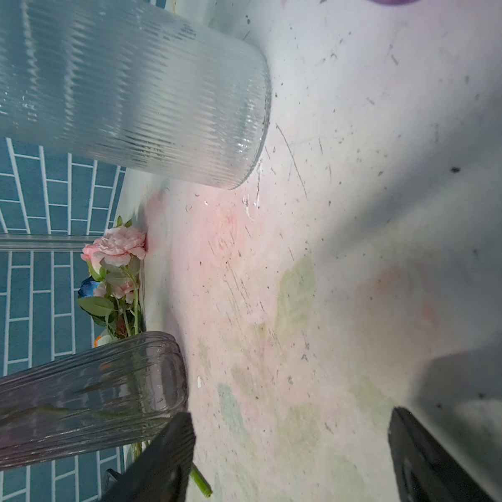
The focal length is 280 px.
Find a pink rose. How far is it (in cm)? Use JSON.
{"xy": [122, 243], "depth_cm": 41.3}
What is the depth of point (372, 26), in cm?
11.4
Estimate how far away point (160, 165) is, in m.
0.173
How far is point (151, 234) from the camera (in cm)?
40.7
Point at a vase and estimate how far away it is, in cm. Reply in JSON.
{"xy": [97, 400], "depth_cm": 26.6}
